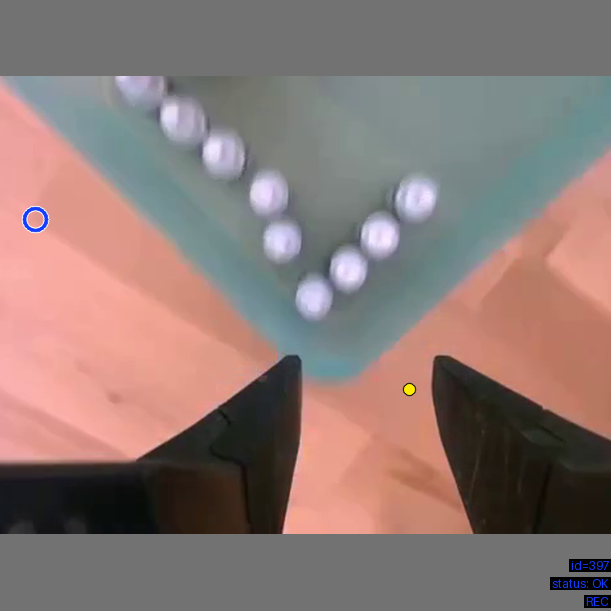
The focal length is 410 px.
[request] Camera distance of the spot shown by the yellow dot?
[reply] 24 cm
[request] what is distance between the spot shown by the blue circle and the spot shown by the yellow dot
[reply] 22 cm
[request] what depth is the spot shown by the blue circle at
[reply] 23 cm
